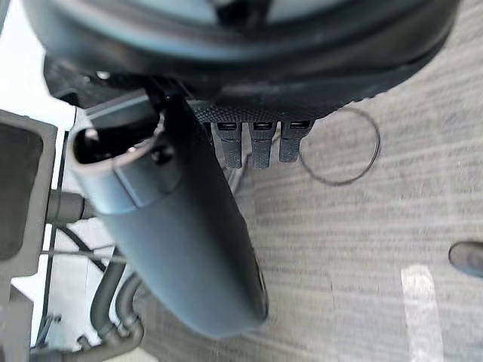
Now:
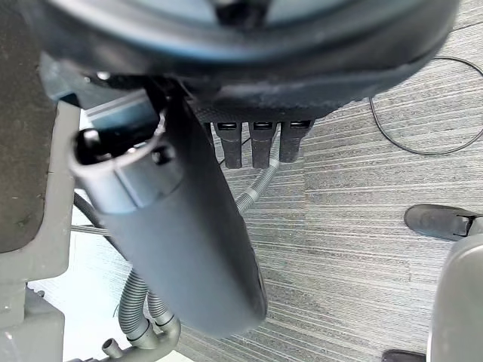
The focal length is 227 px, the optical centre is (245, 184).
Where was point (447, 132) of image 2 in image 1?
[348, 165]
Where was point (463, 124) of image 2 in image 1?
[359, 159]
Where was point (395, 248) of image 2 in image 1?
[319, 262]
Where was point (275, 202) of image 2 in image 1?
hidden
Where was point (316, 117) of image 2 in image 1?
on the gripper
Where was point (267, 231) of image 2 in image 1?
hidden
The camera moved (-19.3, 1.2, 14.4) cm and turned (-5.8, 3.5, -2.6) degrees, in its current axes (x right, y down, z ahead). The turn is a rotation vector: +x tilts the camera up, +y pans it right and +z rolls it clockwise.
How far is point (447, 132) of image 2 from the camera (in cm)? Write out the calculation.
Same point in image 1: (348, 165)
Lens distortion: small
With the camera's turn undone = (348, 165) rotated by (5.8, -3.5, 2.6) degrees = (334, 147)
Shift in x = 334 - 447 = -113 px
Pixels from centre = 334 - 245 = 89 px
Depth = (focal length × move right - pixels from centre × move ahead) / shift = (227 × (-19.3) - 89 × 14.4) / (-113) = (-4381.1 - 1281.6) / (-113) = -5662.7 / (-113) = 50.1 cm
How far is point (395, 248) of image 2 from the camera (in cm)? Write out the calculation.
Same point in image 1: (319, 262)
Lens distortion: small
With the camera's turn undone = (319, 262) rotated by (5.8, -3.5, 2.6) degrees = (299, 239)
Shift in x = 299 - 395 = -96 px
Pixels from centre = 299 - 245 = 54 px
Depth = (focal length × move right - pixels from centre × move ahead) / shift = (227 × (-19.3) - 54 × 14.4) / (-96) = (-4381.1 - 777.6) / (-96) = -5158.7 / (-96) = 53.7 cm
